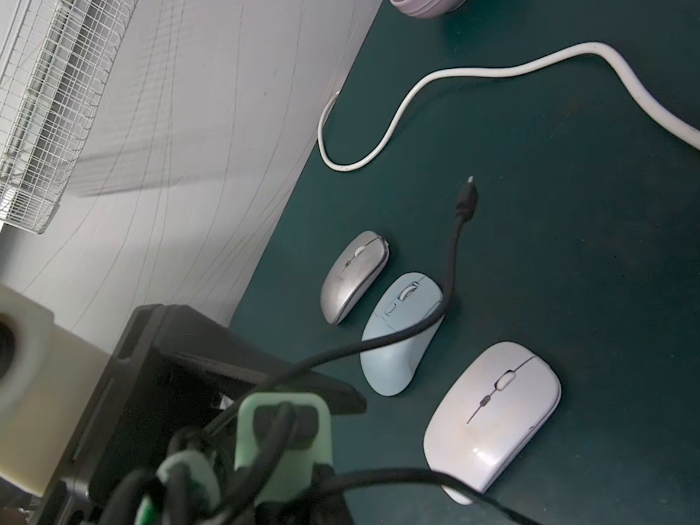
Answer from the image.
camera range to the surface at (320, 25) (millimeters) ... 667
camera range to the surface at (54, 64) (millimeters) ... 474
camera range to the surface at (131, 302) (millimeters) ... 644
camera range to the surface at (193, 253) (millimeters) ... 673
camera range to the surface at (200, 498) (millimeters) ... 67
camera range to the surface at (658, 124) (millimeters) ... 315
